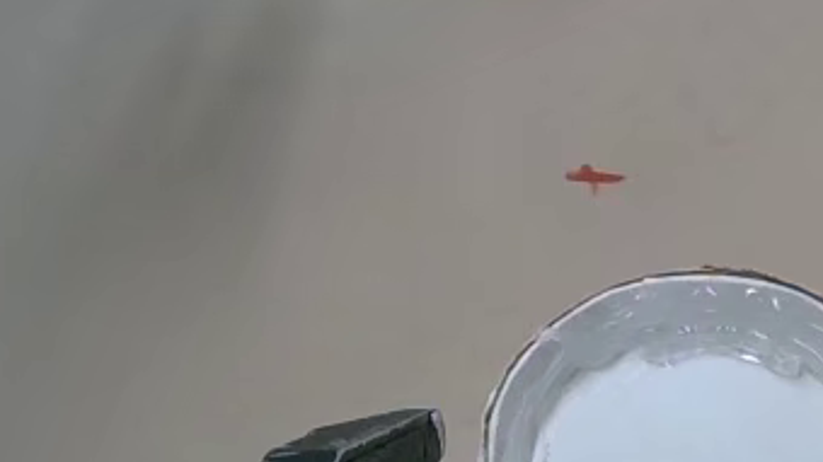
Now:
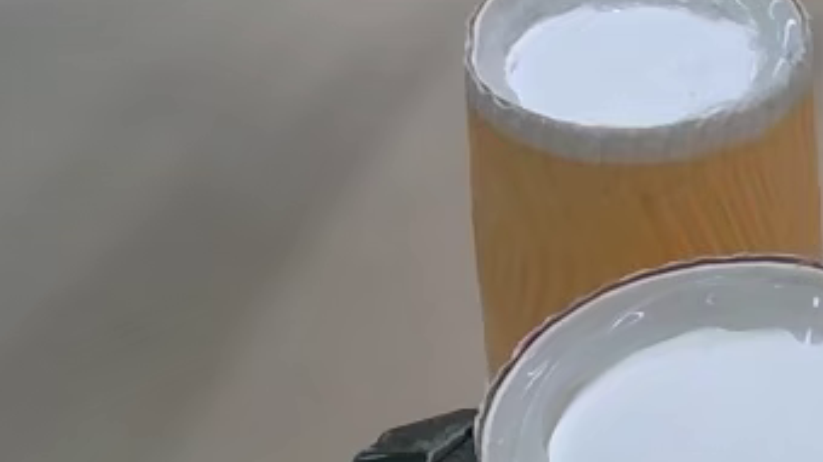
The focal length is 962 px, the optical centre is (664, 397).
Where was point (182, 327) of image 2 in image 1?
[218, 123]
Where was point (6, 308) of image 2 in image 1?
[74, 147]
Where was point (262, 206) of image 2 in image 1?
[237, 45]
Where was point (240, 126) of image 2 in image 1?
[190, 4]
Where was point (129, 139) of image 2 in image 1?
[104, 32]
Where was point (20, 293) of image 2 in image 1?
[80, 136]
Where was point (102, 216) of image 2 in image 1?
[114, 79]
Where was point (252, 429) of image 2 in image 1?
[304, 160]
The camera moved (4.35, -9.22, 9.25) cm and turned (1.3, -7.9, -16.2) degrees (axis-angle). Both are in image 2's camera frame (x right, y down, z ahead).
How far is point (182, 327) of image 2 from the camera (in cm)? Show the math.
Match in image 1: (218, 123)
Lens distortion: small
Without the rotation = (218, 123) rotated by (-1.3, 7.9, 16.2) degrees = (455, 69)
Parallax in x = 455 - 182 = 273 px
Pixels from centre = 455 - 664 = -209 px
Depth = (focal length × move right - pixels from centre × move ahead) / parallax = (962 × 4.35 - (-209) × 9.25) / 273 = (4184.7 - (-1933.25)) / 273 = 6117.95 / 273 = 22.4 cm
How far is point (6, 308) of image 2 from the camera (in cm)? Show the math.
Match in image 1: (74, 147)
Lens distortion: too large to triangulate
Depth by eye ≈ 22.6 cm
